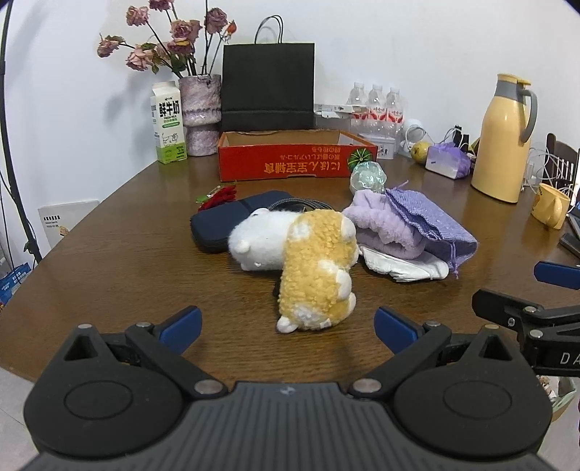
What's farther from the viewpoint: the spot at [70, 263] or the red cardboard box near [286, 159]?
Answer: The red cardboard box near [286, 159].
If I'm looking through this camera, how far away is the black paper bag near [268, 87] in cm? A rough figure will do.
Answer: Around 65 cm.
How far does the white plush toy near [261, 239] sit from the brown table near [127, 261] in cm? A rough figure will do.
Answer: Around 18 cm.
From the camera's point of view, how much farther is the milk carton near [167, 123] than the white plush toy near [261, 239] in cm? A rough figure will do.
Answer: Around 40 cm.
